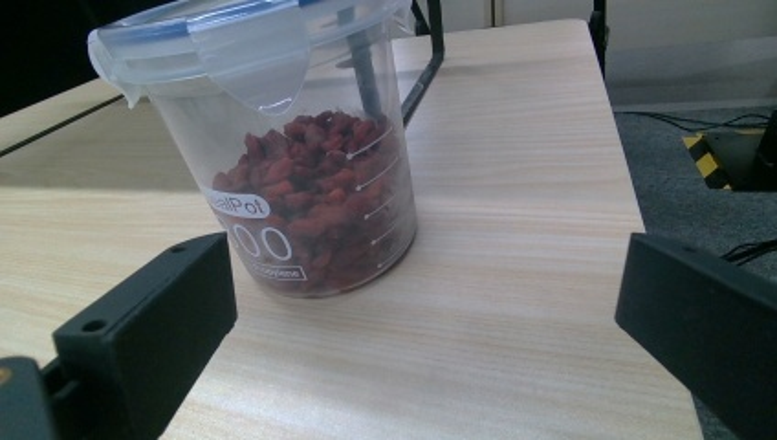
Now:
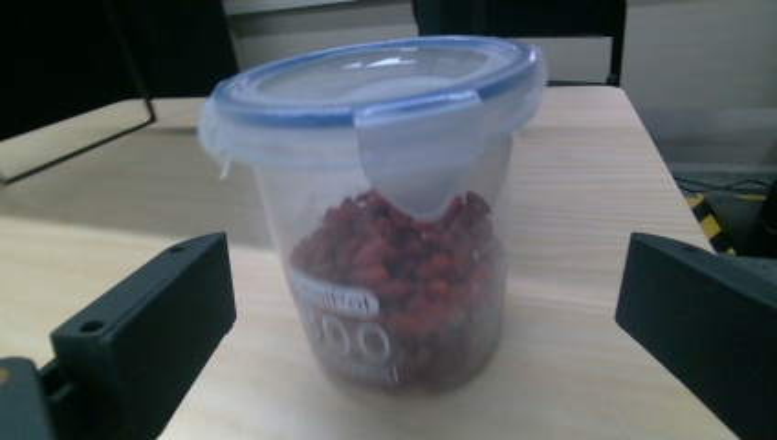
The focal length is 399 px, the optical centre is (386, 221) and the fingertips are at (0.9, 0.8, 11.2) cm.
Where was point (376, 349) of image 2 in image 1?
[280, 251]
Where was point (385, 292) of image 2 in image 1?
[287, 201]
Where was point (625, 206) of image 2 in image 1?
[557, 127]
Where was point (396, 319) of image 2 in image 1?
[294, 223]
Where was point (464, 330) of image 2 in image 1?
[358, 231]
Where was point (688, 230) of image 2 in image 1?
[609, 143]
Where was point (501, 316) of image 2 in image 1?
[414, 226]
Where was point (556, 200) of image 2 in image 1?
[493, 131]
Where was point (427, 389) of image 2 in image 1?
[339, 289]
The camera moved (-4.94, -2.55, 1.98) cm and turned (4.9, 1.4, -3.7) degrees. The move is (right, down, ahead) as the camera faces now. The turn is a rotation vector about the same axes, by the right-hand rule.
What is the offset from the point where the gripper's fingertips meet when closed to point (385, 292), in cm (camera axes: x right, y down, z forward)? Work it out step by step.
In image 1: (287, 201)
Lens distortion: small
Without the rotation = (287, 201) rotated by (-4.9, -1.4, 3.7) degrees = (277, 228)
Parallax in x = 277 - 385 = -108 px
Pixels from centre = 277 - 386 = -109 px
Depth = (focal length * move right - pixels from centre * move ahead) / parallax = (399 * (-4.94) - (-109) * 1.98) / (-108) = (-1971.06 - (-215.82)) / (-108) = -1755.24 / (-108) = 16.3 cm
Right of the camera = (x - centre x) * depth / focal length = (385 - 386) * 16.3 / 399 = 0.0 cm
Down from the camera = (y - centre y) * depth / focal length = (292 - 221) * 16.3 / 399 = 2.9 cm
From the fingertips = (right, down, depth) - fingertips = (0.0, 2.9, 16.3) - (0.9, 0.8, 11.2) = (-0.9, 2.1, 5.1) cm
Between the fingers? no
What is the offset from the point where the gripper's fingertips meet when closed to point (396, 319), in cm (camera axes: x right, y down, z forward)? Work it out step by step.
In image 1: (294, 223)
Lens distortion: small
Without the rotation = (294, 223) rotated by (-4.9, -1.4, 3.7) degrees = (282, 251)
Parallax in x = 282 - 396 = -114 px
Pixels from centre = 282 - 386 = -104 px
Depth = (focal length * move right - pixels from centre * move ahead) / parallax = (399 * (-4.94) - (-104) * 1.98) / (-114) = (-1971.06 - (-205.92)) / (-114) = -1765.14 / (-114) = 15.5 cm
Right of the camera = (x - centre x) * depth / focal length = (396 - 386) * 15.5 / 399 = 0.4 cm
Down from the camera = (y - centre y) * depth / focal length = (319 - 221) * 15.5 / 399 = 3.8 cm
From the fingertips = (right, down, depth) - fingertips = (0.4, 3.8, 15.5) - (0.9, 0.8, 11.2) = (-0.5, 3.0, 4.3) cm
Between the fingers? no
